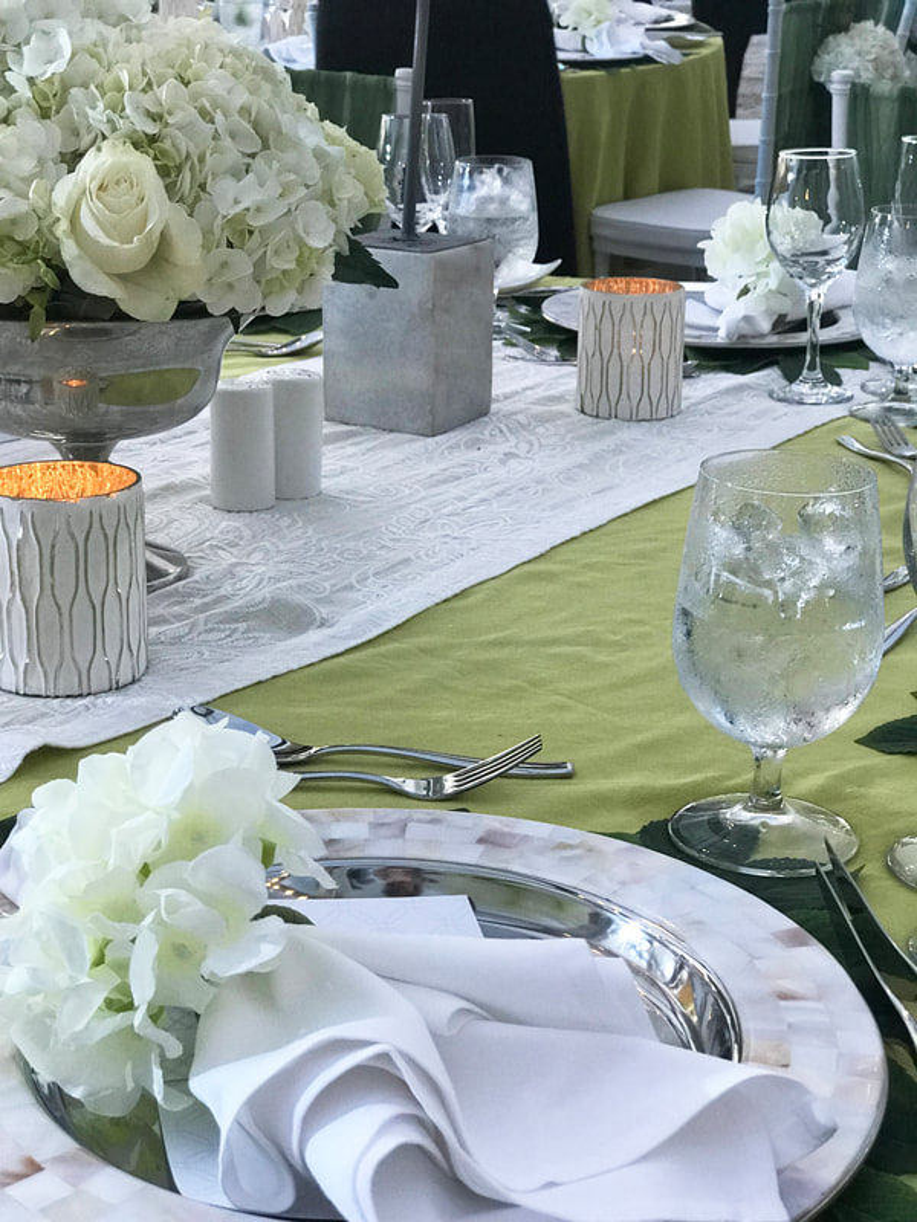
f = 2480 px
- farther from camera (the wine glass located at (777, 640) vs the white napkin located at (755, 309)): The white napkin
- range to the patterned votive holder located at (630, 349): 1.68 m
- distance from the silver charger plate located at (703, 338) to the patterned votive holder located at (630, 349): 0.15 m
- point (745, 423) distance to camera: 1.69 m
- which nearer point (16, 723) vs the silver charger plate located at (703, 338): Point (16, 723)
